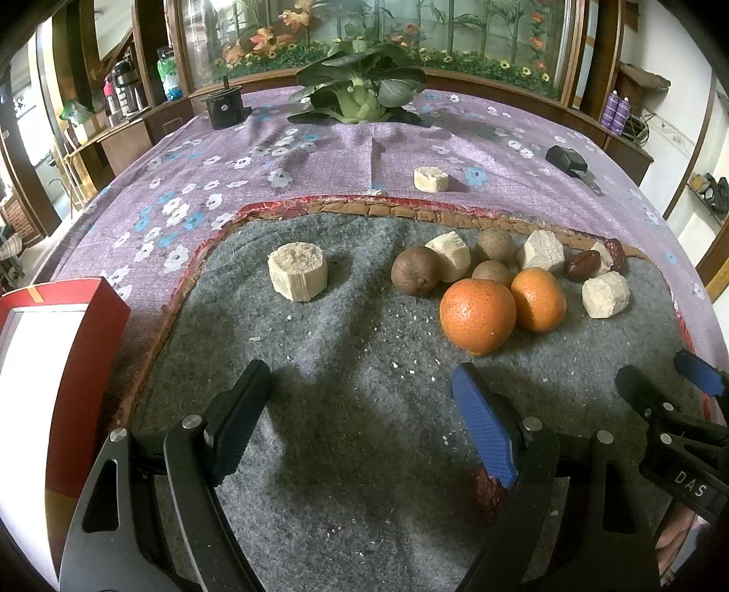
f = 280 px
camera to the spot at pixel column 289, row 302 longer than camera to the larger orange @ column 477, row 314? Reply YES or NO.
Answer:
YES
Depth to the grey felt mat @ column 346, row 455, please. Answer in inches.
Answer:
3.7 inches
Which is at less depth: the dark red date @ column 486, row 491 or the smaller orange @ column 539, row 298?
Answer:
the dark red date
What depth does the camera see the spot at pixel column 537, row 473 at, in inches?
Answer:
1.9 inches
